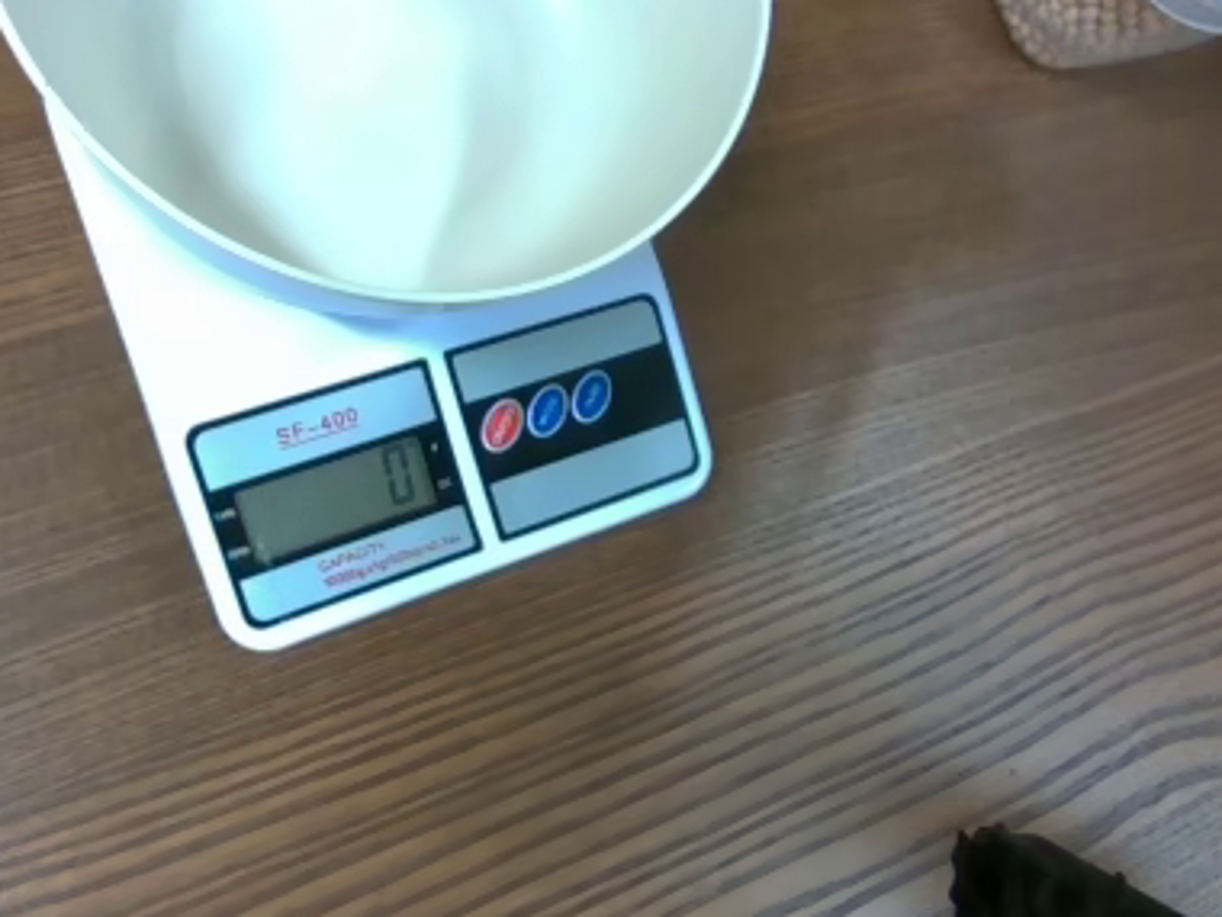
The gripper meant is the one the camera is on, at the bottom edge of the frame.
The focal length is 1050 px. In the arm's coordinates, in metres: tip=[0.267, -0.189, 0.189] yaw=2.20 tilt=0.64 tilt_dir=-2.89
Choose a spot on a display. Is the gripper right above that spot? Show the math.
Display: pixel (348, 493)
Spot straight below the gripper: (300, 721)
Gap right in the image ≈ 0.009 m
Gap up in the image ≈ 0.062 m
Image right, in the arm's axes = (cos(yaw), sin(yaw)) = (cos(2.20), sin(2.20)) = (-0.589, 0.808)
Image up, in the arm's axes = (-sin(yaw), cos(yaw)) = (-0.808, -0.589)
Move = gap right * image right + gap up * image up = 0.009 * (-0.589, 0.808) + 0.062 * (-0.808, -0.589) = (-0.055, -0.029) m
Goal = tip + move = (0.267, -0.189) + (-0.055, -0.029) = (0.212, -0.218) m
Length of the move = sqrt((-0.055)^2 + (-0.029)^2) = 0.062 m
Lined up (within 0.02 m)? 0.062 >= 0.02, so no
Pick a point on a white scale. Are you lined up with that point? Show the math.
White scale: pixel (400, 452)
Spot straight below the gripper: (300, 721)
Gap right in the image ≈ 0.022 m
Gap up in the image ≈ 0.073 m
Image right, in the arm's axes = (cos(yaw), sin(yaw)) = (cos(2.20), sin(2.20)) = (-0.589, 0.808)
Image up, in the arm's axes = (-sin(yaw), cos(yaw)) = (-0.808, -0.589)
Move = gap right * image right + gap up * image up = 0.022 * (-0.589, 0.808) + 0.073 * (-0.808, -0.589) = (-0.072, -0.025) m
Goal = tip + move = (0.267, -0.189) + (-0.072, -0.025) = (0.195, -0.214) m
Length of the move = sqrt((-0.072)^2 + (-0.025)^2) = 0.076 m
Lined up (within 0.02 m)? 0.076 >= 0.02, so no
